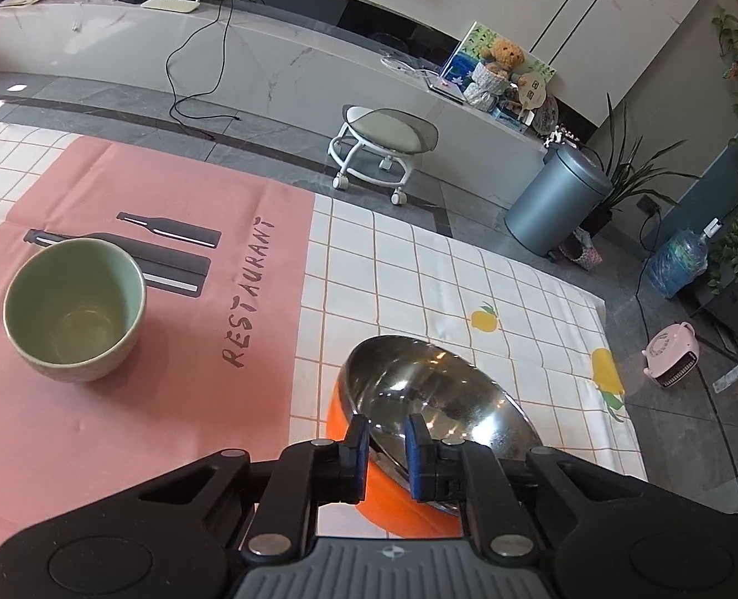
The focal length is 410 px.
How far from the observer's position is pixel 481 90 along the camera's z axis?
4.394 ft

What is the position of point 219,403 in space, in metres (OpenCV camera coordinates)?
(-0.100, 0.068, 0.255)

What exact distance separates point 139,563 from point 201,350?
24.2 cm

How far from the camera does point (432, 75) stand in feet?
4.540

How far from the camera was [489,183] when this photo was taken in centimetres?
150.0

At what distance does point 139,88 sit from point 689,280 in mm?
2775

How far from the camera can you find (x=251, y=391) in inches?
10.65

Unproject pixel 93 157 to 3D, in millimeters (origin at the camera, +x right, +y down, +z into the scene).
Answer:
(-291, -154, 344)

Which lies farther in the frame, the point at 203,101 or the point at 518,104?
the point at 518,104

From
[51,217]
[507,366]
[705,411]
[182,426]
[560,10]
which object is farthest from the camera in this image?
[705,411]

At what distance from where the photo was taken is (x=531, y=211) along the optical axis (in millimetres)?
1402

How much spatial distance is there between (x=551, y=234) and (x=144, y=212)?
139.0 cm

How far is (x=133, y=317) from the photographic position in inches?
9.23

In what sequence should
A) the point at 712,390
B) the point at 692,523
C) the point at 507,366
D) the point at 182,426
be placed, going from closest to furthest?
the point at 692,523, the point at 182,426, the point at 507,366, the point at 712,390

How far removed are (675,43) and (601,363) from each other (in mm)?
1714

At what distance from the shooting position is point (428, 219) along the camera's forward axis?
128.8 centimetres

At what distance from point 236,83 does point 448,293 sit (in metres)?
1.194

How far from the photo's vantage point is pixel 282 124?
1.329 metres

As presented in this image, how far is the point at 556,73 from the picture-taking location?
4.478 ft

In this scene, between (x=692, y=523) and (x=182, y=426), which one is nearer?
(x=692, y=523)

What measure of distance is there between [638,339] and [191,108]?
1.920 meters

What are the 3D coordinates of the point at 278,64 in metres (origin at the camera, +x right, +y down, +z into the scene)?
(-0.302, -0.772, 1.172)
